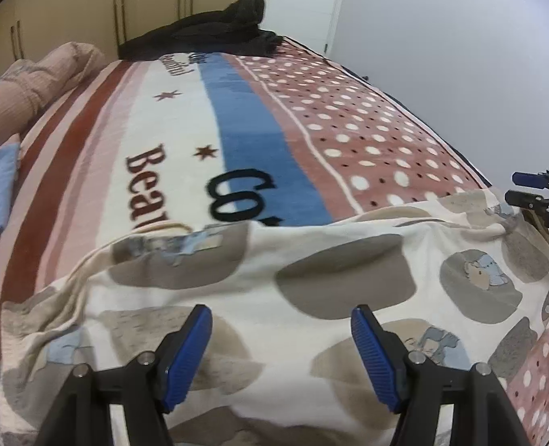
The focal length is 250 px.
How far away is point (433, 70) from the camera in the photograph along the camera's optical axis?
4.038ft

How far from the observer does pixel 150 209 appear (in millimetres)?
216

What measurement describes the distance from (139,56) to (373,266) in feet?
3.144

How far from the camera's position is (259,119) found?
12.84 inches

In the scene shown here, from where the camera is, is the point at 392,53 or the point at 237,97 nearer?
the point at 237,97

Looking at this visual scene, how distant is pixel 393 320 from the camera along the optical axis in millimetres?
151

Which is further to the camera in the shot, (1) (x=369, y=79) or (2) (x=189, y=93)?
(1) (x=369, y=79)

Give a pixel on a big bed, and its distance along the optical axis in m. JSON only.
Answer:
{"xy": [364, 132], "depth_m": 0.326}

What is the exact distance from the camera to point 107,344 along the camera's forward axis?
0.396ft

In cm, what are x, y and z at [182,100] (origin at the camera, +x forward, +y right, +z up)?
(36.7, -15.7, 21.2)

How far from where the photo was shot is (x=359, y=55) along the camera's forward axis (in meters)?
1.865

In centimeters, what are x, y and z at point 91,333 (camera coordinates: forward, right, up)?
(12.2, -12.7, -7.2)

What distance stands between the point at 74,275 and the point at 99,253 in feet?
0.097

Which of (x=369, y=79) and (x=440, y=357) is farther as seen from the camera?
(x=369, y=79)

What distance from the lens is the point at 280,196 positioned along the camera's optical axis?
23.1 centimetres

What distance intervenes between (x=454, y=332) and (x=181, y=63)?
29.77 inches

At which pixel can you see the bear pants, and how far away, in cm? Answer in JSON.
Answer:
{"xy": [324, 286], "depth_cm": 16.6}

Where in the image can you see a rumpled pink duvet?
(29, 88)

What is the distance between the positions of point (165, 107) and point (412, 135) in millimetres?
408

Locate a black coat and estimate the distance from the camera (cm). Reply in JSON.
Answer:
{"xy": [210, 36], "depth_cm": 57.3}

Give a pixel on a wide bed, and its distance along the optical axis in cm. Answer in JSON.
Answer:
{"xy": [324, 140], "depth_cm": 30.1}

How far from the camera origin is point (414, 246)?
0.623 feet
